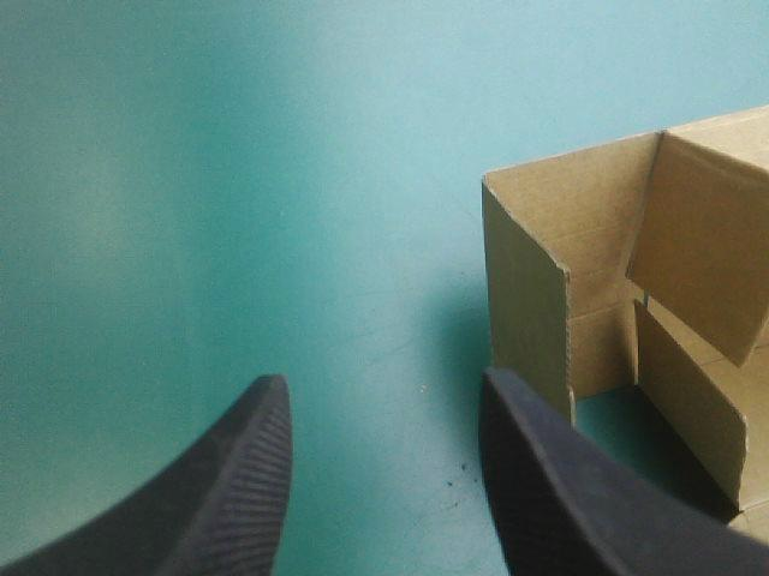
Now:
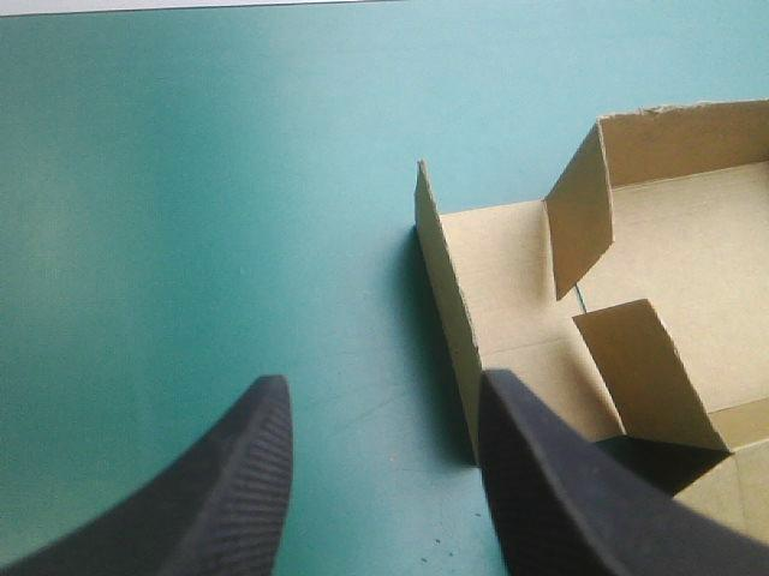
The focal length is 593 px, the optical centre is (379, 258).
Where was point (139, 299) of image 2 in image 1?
[187, 237]
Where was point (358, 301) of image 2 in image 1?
[392, 244]
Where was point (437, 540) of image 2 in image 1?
[463, 467]
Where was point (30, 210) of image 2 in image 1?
[87, 153]
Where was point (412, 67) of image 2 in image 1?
[451, 16]
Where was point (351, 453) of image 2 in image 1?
[383, 383]
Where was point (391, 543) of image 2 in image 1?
[419, 466]
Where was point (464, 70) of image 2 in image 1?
[503, 18]
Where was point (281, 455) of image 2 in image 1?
on the gripper
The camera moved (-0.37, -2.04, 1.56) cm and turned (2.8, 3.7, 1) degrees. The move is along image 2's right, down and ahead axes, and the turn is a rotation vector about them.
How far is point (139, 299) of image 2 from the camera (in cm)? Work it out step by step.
Match in image 1: (187, 237)
Lens distortion: small
With the camera's turn undone = (187, 237) rotated by (-2.8, -3.7, -1) degrees = (144, 270)
Disparity in y = 270 - 299 = -29 px
Pixels from centre = 270 - 258 = 12 px
Depth = (focal length * move down - pixels from centre * move ahead) / disparity = (593 * (-2.04) - 12 * 1.56) / (-29) = (-1209.72 - 18.72) / (-29) = -1228.44 / (-29) = 42.4 cm
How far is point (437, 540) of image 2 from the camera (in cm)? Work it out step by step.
Match in image 1: (463, 467)
Lens distortion: small
With the camera's turn undone = (463, 467) rotated by (-2.8, -3.7, -1) degrees = (429, 497)
Disparity in y = 497 - 540 = -43 px
Pixels from centre = 497 - 258 = 239 px
Depth = (focal length * move down - pixels from centre * move ahead) / disparity = (593 * (-2.04) - 239 * 1.56) / (-43) = (-1209.72 - 372.84) / (-43) = -1582.56 / (-43) = 36.8 cm
